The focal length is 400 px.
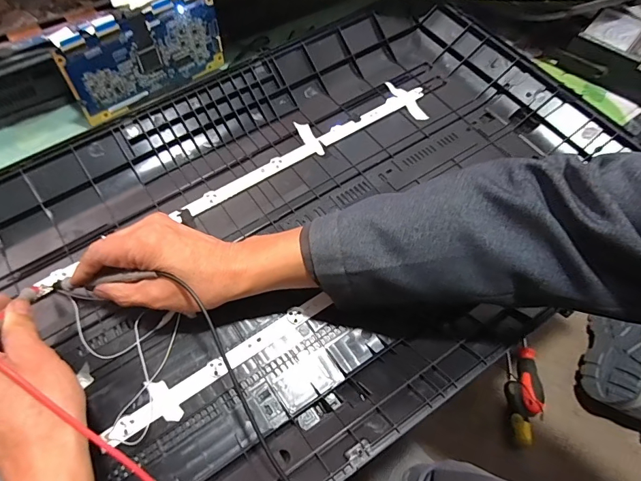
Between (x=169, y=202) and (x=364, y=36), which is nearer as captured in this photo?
(x=169, y=202)

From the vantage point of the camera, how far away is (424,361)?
0.346 meters

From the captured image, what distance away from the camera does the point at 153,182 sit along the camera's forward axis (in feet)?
1.413

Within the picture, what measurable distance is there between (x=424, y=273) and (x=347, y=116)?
0.883ft

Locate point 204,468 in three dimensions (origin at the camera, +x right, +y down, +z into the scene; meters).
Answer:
(-0.093, 0.182, 0.302)

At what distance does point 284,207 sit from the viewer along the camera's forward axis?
1.417 ft

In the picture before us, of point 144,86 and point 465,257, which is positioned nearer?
point 465,257

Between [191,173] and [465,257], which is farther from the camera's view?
[191,173]

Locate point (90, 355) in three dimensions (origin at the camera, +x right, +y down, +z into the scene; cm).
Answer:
(-20.8, 10.4, 33.2)

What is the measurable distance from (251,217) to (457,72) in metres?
0.335

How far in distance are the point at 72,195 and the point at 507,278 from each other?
416 mm

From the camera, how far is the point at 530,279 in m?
0.287

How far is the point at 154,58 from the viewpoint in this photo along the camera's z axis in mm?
475

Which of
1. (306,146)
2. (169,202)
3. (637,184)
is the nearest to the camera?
(637,184)

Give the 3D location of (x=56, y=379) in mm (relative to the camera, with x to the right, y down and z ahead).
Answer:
(-173, 91, 237)

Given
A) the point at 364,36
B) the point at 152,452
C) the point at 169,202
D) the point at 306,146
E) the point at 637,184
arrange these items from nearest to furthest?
the point at 637,184 → the point at 152,452 → the point at 169,202 → the point at 306,146 → the point at 364,36

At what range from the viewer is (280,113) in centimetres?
49.5

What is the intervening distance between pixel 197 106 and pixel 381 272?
0.302 metres

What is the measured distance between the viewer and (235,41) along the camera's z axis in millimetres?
585

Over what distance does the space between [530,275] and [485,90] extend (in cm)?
33.0

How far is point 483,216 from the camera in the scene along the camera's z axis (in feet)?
0.963

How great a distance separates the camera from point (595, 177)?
0.886 feet

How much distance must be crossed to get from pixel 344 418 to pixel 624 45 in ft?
2.153
